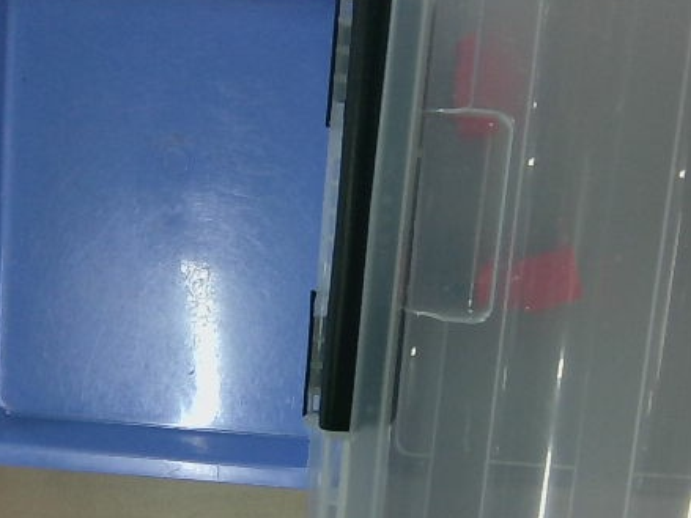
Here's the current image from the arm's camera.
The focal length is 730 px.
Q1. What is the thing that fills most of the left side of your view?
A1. It's a smooth, shiny blue tray or bin.

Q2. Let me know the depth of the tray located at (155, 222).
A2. 46.7 cm

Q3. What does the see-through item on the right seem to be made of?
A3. Clear, slightly cloudy plastic.

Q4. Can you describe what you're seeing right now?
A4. I see a shiny blue tray-like surface on the left and a translucent plastic container or lid on the right, with two red shapes showing through it and a long black strip near the middle.

